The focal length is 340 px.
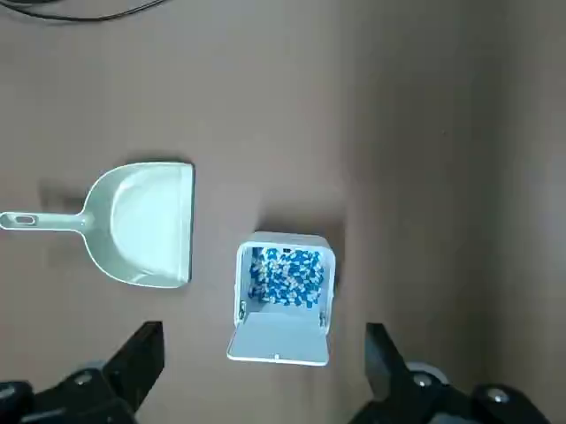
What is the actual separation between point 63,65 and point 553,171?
0.89m

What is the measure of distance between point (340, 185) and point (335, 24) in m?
0.28

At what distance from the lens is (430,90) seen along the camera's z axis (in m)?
0.59

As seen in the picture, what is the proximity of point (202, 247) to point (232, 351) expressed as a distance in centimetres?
25.0

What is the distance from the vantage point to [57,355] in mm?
689

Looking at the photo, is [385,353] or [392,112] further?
[392,112]

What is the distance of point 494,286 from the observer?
2.074 feet

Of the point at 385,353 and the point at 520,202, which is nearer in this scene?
the point at 385,353

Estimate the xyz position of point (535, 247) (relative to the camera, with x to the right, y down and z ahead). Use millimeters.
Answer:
(457, 56, 619)

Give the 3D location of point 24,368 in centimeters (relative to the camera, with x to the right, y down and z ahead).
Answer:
(-53.1, 31.1, 69.5)

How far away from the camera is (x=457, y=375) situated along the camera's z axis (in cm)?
65.7

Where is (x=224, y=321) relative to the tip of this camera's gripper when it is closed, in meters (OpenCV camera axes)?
(-0.109, 0.153, 0.509)

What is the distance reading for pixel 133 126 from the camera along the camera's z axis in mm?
622

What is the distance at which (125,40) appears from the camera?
0.60 meters

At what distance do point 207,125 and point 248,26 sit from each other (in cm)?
18.6

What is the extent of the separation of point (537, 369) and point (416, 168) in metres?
0.45

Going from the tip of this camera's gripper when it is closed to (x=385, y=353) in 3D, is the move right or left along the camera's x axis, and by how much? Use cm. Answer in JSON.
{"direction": "right", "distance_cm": 4.1}

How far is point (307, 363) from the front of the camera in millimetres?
427

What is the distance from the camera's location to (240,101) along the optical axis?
60.8 centimetres

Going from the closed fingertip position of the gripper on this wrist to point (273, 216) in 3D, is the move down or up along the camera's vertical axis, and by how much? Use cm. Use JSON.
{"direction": "up", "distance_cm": 5.1}

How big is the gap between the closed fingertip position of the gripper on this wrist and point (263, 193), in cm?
48.2

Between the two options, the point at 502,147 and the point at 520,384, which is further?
the point at 520,384

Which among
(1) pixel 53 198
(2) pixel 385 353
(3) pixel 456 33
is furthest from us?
(1) pixel 53 198

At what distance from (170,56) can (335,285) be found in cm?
51.1

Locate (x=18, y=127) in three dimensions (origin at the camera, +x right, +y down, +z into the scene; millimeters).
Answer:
(-494, -166, 631)

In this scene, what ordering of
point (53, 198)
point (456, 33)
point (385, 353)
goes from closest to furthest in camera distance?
point (385, 353), point (456, 33), point (53, 198)

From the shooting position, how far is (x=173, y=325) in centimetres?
67.1
